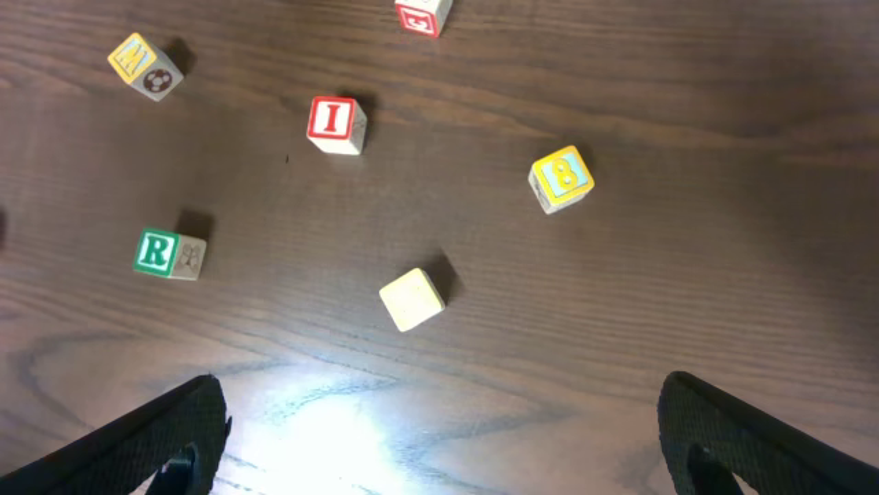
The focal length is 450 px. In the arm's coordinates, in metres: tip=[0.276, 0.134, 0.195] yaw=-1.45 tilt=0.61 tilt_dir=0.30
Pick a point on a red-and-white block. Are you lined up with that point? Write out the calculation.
Red-and-white block: pixel (337, 121)
Going straight down, the gripper lands at: (473, 349)
Offset right in the image: about -0.088 m
Offset up in the image: about 0.149 m
Image right, in the arm's axes = (cos(yaw), sin(yaw)) = (cos(-1.45), sin(-1.45)) = (0.121, -0.993)
Image up, in the arm's axes = (-sin(yaw), cos(yaw)) = (0.993, 0.121)
Move = offset right * image right + offset up * image up = -0.088 * (0.121, -0.993) + 0.149 * (0.993, 0.121) = (0.137, 0.105) m
Target = tip + move = (0.276, 0.134) + (0.137, 0.105) = (0.413, 0.239) m
Distance to move = sqrt(0.137^2 + 0.105^2) = 0.173 m
Lined up (within 0.02 m)? 0.173 >= 0.02, so no
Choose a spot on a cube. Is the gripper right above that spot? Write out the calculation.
Cube: pixel (169, 259)
Going straight down, the gripper lands at: (473, 349)
Offset right in the image: about -0.203 m
Offset up in the image: about 0.058 m
Image right, in the arm's axes = (cos(yaw), sin(yaw)) = (cos(-1.45), sin(-1.45)) = (0.121, -0.993)
Image up, in the arm's axes = (-sin(yaw), cos(yaw)) = (0.993, 0.121)
Move = offset right * image right + offset up * image up = -0.203 * (0.121, -0.993) + 0.058 * (0.993, 0.121) = (0.033, 0.209) m
Target = tip + move = (0.276, 0.134) + (0.033, 0.209) = (0.309, 0.343) m
Distance to move = sqrt(0.033^2 + 0.209^2) = 0.212 m
Lined up (within 0.02 m)? 0.212 >= 0.02, so no
